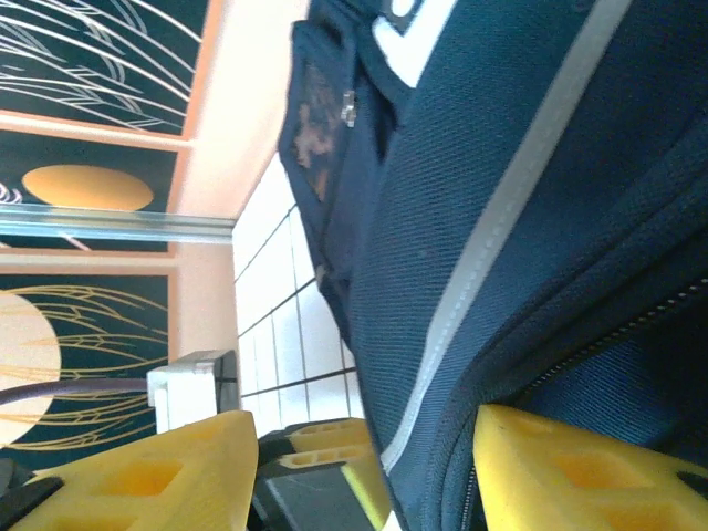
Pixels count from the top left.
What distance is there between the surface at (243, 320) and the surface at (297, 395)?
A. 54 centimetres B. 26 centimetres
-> B.
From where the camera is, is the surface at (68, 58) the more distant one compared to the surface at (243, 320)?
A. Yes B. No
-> B.
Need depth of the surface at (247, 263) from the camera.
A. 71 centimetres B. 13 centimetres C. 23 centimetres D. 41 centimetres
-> A.
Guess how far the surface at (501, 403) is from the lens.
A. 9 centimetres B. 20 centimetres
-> A.
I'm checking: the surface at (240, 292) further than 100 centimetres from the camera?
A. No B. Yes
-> A.
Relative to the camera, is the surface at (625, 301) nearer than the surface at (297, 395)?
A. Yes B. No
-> A.
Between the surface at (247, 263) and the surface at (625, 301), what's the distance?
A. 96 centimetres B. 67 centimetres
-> B.
